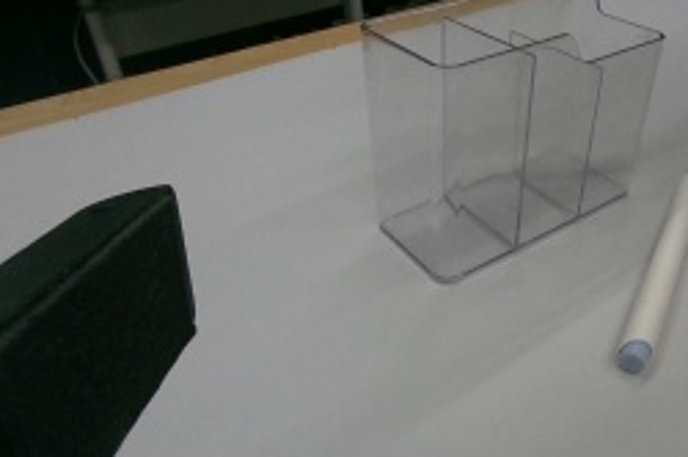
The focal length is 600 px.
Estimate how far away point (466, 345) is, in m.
0.244
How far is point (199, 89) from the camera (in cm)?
44.8
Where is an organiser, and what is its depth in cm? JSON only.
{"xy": [510, 75], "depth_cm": 22.6}
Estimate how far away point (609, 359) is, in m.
0.236
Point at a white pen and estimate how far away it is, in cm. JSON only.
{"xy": [656, 295], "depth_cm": 24.7}
